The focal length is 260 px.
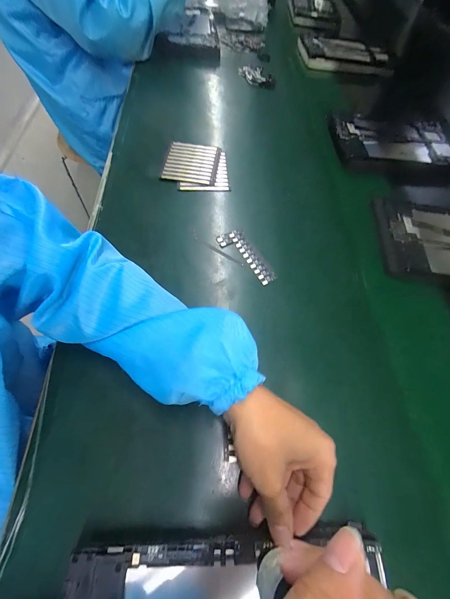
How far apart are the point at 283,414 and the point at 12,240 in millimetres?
250

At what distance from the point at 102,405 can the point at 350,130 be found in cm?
62.0

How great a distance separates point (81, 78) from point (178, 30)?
28.1 cm

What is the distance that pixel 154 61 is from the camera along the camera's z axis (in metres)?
0.629

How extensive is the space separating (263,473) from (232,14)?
3.784 ft

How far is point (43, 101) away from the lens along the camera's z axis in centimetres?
69.7

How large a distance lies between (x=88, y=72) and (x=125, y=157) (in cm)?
38.3

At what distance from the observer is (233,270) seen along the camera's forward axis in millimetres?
353

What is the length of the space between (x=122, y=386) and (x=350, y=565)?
227mm

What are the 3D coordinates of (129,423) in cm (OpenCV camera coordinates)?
(-9.6, 12.4, 25.7)

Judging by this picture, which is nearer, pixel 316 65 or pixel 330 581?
pixel 330 581

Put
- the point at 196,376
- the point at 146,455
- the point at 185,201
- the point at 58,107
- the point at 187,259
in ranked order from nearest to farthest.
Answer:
the point at 196,376
the point at 146,455
the point at 187,259
the point at 185,201
the point at 58,107

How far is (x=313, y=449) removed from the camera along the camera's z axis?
0.628 ft

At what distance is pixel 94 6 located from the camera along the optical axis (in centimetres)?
51.1

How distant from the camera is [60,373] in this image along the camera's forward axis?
0.265 m

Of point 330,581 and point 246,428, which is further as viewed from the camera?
point 246,428

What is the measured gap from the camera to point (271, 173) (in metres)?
1.061

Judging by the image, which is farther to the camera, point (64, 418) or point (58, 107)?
point (58, 107)

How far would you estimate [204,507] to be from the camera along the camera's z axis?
0.764 feet

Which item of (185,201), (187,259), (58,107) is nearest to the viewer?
(187,259)

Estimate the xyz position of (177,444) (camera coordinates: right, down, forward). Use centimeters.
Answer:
(-4.7, 14.3, 25.5)

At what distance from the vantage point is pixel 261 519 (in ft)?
0.709

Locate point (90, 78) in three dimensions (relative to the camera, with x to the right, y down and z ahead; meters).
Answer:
(-0.330, -0.541, 0.630)
